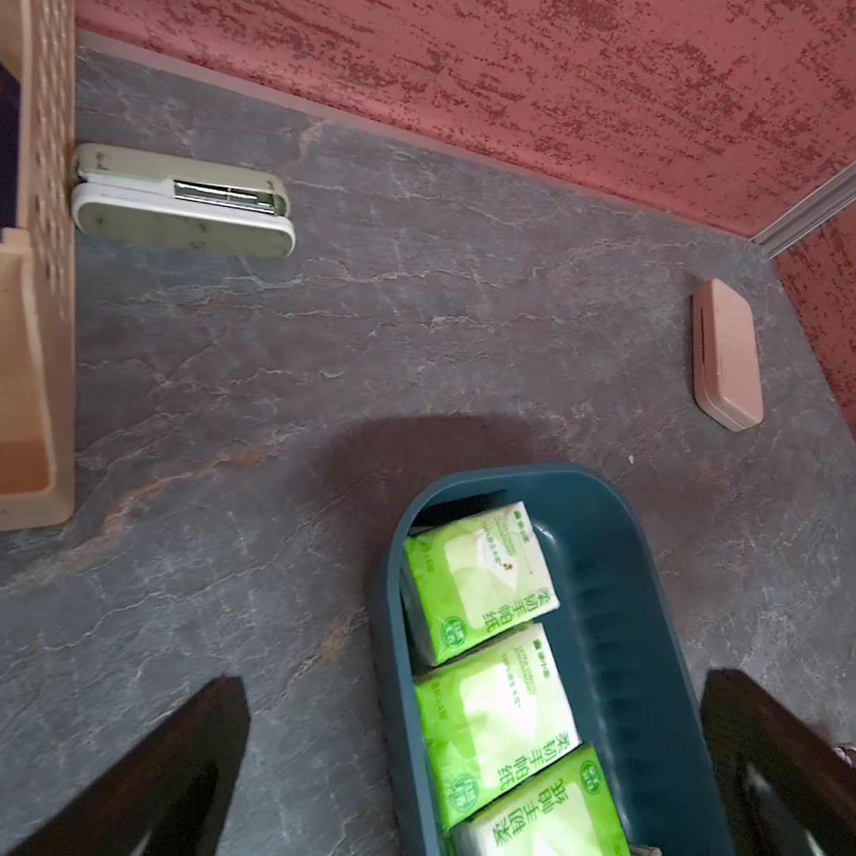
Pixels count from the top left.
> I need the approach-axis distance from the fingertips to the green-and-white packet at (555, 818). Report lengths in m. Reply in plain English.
The approach-axis offset between the TCP and the green-and-white packet at (555, 818) is 0.050 m.
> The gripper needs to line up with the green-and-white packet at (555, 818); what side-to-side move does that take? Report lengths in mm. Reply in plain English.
The lateral offset of the green-and-white packet at (555, 818) from the gripper fingertips is 34 mm to the right.
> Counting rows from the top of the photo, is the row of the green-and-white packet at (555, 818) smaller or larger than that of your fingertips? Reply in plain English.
The row number is larger for the green-and-white packet at (555, 818).
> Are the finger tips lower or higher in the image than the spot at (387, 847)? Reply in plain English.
The finger tips are higher in the image.
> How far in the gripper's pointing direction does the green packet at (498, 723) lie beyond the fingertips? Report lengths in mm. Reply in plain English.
The axial distance from the jaws to the green packet at (498, 723) is 70 mm.
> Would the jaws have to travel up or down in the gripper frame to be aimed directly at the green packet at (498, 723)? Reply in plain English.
For pointing at the green packet at (498, 723), the required vertical shift in the tool frame is down.
